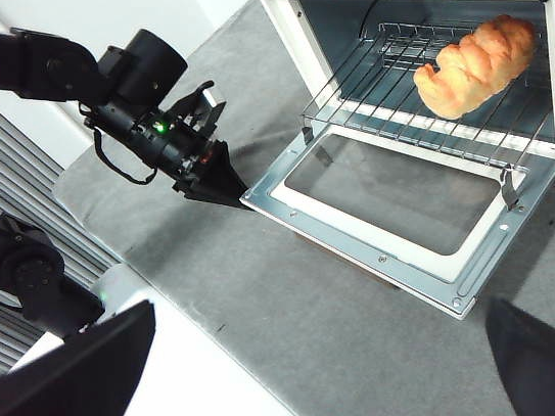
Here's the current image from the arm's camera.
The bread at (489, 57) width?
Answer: 2 in.
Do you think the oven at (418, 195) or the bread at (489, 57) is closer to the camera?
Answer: The bread.
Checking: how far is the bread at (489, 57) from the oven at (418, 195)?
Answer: 6 in.
